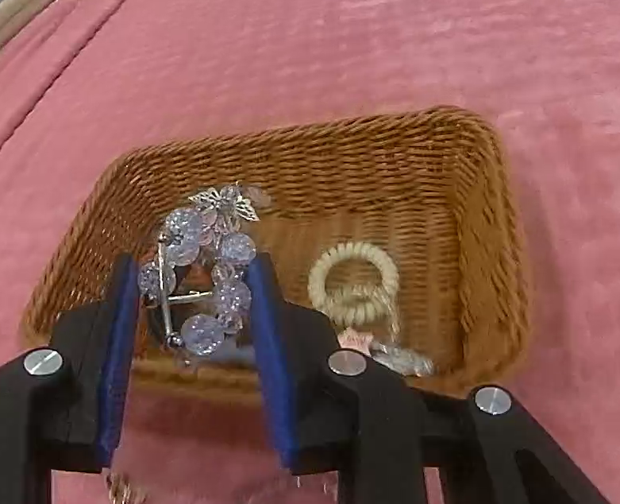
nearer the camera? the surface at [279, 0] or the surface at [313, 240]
the surface at [313, 240]
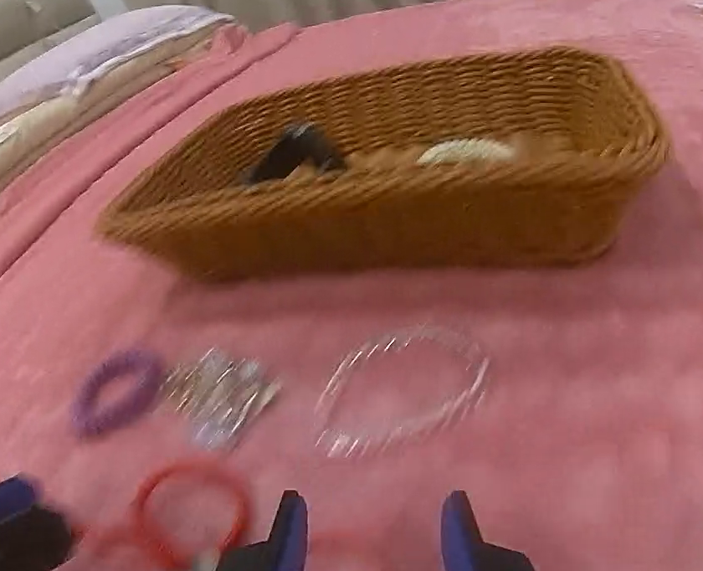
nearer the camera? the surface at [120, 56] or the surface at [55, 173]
the surface at [55, 173]
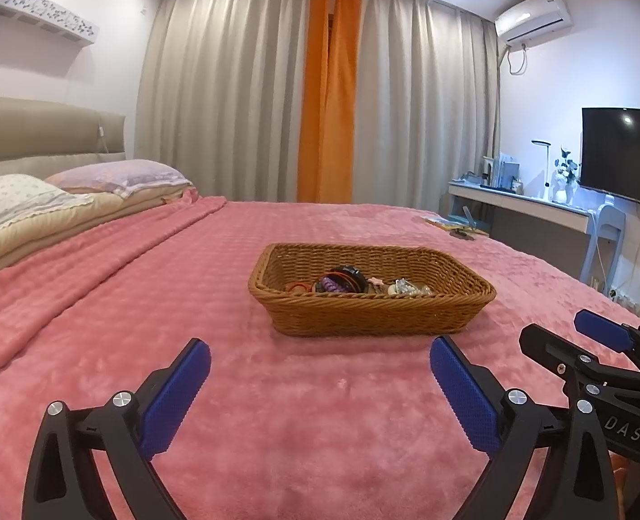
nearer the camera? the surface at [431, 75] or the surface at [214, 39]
the surface at [214, 39]
